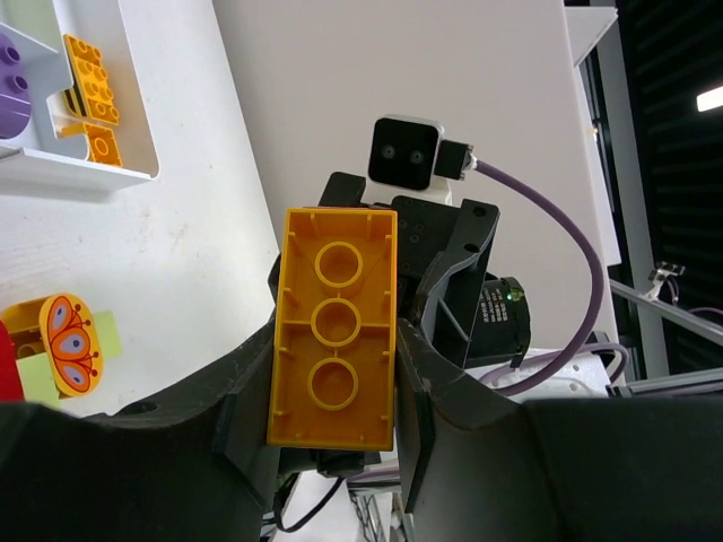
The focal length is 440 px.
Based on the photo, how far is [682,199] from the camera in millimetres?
3370

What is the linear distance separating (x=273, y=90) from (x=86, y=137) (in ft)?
1.678

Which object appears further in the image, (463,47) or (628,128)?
(628,128)

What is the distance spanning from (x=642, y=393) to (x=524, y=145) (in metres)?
0.623

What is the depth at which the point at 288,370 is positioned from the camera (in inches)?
4.77

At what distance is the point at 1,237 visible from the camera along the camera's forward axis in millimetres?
267

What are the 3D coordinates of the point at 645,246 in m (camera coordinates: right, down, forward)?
(2.302, -0.251, 3.578)

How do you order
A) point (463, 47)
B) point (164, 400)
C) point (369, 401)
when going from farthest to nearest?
1. point (463, 47)
2. point (369, 401)
3. point (164, 400)

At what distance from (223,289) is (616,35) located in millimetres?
3915

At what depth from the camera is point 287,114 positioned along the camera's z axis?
762 mm

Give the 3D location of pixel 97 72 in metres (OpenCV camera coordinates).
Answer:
(-0.213, -0.163, 0.349)

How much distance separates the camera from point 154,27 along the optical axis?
50.2 centimetres

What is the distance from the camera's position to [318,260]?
0.126 meters

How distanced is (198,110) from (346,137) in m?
0.264

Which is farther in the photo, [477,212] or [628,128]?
[628,128]

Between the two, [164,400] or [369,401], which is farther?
[369,401]

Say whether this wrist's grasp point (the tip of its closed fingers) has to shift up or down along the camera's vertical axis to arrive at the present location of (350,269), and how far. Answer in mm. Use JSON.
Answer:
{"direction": "up", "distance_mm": 19}

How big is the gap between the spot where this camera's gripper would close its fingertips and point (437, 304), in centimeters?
6.9

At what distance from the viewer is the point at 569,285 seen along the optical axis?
764 mm

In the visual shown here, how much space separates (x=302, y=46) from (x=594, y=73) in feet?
11.330

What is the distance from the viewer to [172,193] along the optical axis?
46.7 cm

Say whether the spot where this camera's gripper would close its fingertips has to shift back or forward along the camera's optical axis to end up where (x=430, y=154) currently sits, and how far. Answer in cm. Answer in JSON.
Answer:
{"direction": "forward", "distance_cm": 12.1}

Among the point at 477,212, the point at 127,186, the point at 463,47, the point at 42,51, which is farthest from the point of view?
the point at 463,47

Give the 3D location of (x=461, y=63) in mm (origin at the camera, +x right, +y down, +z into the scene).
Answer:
(159, -348, 715)

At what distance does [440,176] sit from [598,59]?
3.864 m

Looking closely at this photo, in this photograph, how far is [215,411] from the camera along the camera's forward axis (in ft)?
0.238

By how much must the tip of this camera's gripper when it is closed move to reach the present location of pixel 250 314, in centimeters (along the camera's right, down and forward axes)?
(-14.8, 3.4, 44.6)
